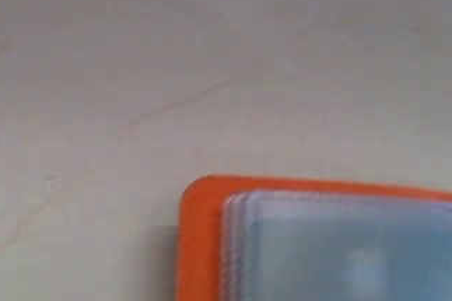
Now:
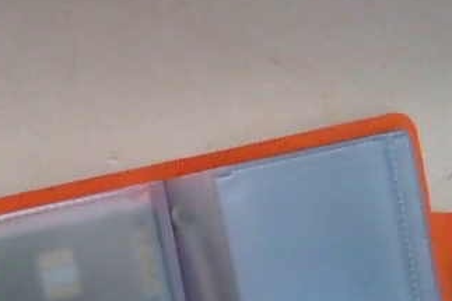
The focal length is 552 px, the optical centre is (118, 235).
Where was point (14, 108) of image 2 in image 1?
[316, 140]
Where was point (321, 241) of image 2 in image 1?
out of view
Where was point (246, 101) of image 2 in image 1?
out of view
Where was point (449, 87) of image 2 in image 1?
out of view
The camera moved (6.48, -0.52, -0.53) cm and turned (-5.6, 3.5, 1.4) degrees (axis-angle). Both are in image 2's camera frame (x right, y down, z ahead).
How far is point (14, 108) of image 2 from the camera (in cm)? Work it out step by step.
In image 1: (316, 140)
Lens distortion: small
Corrected for the turn = (316, 140) rotated by (5.6, -3.5, -1.4) degrees = (280, 81)
Parallax in x = 280 - 14 = 266 px
Pixels from centre = 280 - 118 = 162 px
Depth = (focal length × move right - pixels from centre × move ahead) / parallax = (552 × 6.48 - 162 × (-0.53)) / 266 = (3576.96 - (-85.86)) / 266 = 3662.82 / 266 = 13.8 cm
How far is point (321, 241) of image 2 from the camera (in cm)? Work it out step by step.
In image 1: out of view, so can't triangulate
Estimated depth ≈ 14.4 cm
